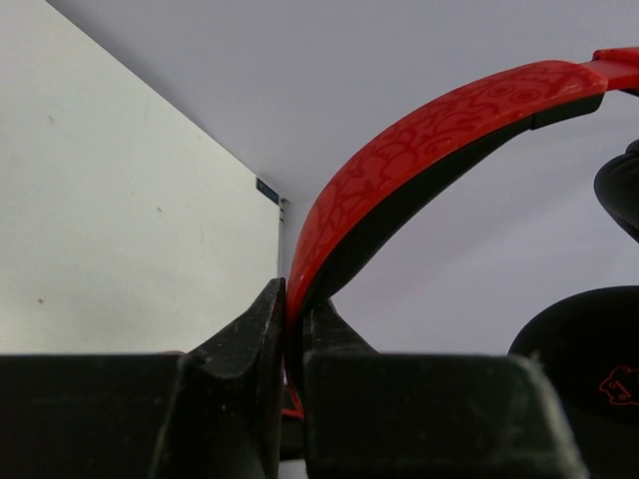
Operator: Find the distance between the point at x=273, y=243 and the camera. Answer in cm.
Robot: 100.0 cm
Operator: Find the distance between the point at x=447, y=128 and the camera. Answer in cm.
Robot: 8.9 cm
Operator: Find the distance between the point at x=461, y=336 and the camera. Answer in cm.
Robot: 82.8 cm
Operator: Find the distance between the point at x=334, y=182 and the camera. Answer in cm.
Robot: 10.9 cm
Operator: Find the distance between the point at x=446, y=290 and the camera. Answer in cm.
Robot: 87.1 cm
